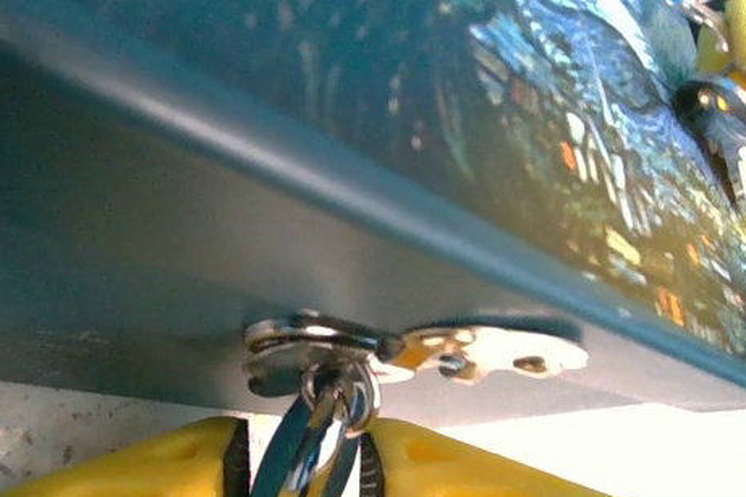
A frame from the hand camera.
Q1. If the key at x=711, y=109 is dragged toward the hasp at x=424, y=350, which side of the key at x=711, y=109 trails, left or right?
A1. right

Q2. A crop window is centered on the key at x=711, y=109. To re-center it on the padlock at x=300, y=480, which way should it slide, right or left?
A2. left

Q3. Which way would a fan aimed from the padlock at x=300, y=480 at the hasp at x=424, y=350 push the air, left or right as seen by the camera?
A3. right

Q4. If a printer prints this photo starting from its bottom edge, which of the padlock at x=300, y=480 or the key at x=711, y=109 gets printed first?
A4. the padlock

